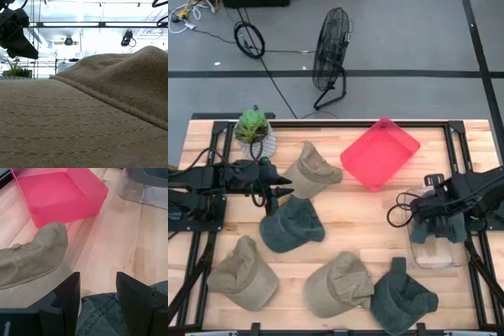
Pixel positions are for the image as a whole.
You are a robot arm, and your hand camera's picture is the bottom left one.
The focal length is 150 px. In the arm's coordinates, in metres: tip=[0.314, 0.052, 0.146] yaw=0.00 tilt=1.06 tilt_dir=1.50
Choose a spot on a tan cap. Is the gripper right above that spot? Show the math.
Tan cap: at (14, 269)
Spot straight below the gripper: (83, 325)
Gap right in the picture ~ -0.096 m
Gap up in the picture ~ 0.056 m
Picture right, in the arm's axes = (cos(yaw), sin(yaw)) = (cos(0.00), sin(0.00)) = (1.000, 0.000)
Picture up, in the arm's axes = (-sin(yaw), cos(yaw)) = (0.000, 1.000)
Move = gap right * picture right + gap up * picture up = -0.096 * (1.000, 0.000) + 0.056 * (0.000, 1.000) = (-0.096, 0.056) m
New position = tip + move = (0.314, 0.052) + (-0.096, 0.056) = (0.218, 0.108) m
Length of the move = sqrt((-0.096)**2 + 0.056**2) = 0.111 m
Lined up (within 0.02 m)? 0.111 >= 0.02, so no
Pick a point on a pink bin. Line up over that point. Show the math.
Pink bin: at (58, 193)
Spot straight below the gripper: (83, 325)
Gap right in the picture ~ -0.073 m
Gap up in the picture ~ 0.356 m
Picture right, in the arm's axes = (cos(yaw), sin(yaw)) = (cos(0.00), sin(0.00)) = (1.000, 0.000)
Picture up, in the arm's axes = (-sin(yaw), cos(yaw)) = (0.000, 1.000)
Move = gap right * picture right + gap up * picture up = -0.073 * (1.000, 0.000) + 0.356 * (0.000, 1.000) = (-0.073, 0.356) m
New position = tip + move = (0.314, 0.052) + (-0.073, 0.356) = (0.241, 0.408) m
Length of the move = sqrt((-0.073)**2 + 0.356**2) = 0.363 m
Lined up before the move (within 0.02 m)? 0.363 >= 0.02, so no
